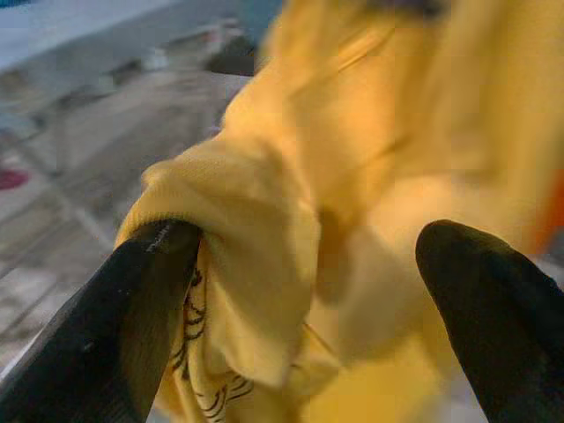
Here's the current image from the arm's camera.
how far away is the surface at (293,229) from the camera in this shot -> 4.8 in
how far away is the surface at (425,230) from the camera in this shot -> 4.0 in
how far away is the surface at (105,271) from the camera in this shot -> 2.7 in
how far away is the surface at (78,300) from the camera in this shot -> 2.5 in
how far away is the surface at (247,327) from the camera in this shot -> 4.2 in
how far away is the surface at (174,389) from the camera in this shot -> 4.0 in
